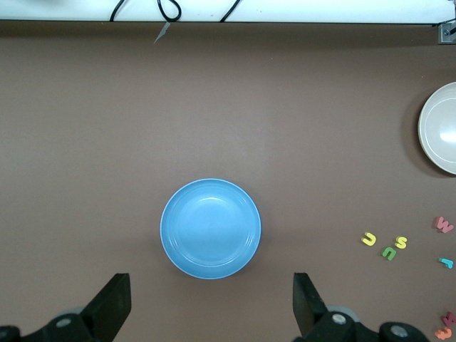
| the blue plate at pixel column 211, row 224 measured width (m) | 0.197 |
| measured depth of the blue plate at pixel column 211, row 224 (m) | 0.557 |
